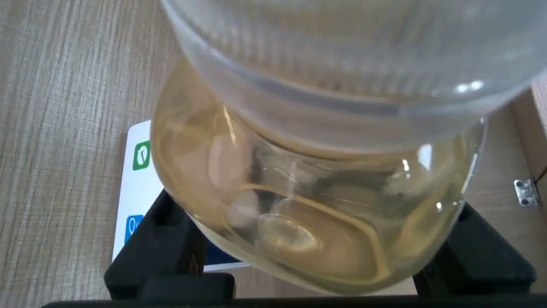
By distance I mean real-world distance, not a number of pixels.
The Euclidean distance from pixel x=141, y=115 to pixel x=72, y=218 measures 3.1 inches.
Along the camera's viewing axis, pixel x=61, y=166 is 5.9 inches out.
The distance between the lens and pixel x=101, y=50 is 7.1 inches.
The estimated distance from pixel x=61, y=166 to pixel x=86, y=236 is 1.6 inches.
